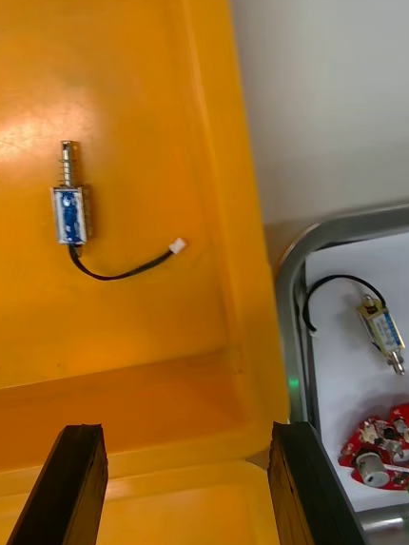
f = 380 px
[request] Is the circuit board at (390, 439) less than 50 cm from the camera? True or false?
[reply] true
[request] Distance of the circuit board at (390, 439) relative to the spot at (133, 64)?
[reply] 27.7 cm
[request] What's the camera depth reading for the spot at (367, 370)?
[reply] 24.8 cm
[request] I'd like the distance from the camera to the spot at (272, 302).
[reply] 15.7 cm
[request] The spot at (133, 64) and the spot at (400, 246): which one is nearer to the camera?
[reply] the spot at (133, 64)
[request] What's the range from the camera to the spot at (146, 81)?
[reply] 18.6 cm
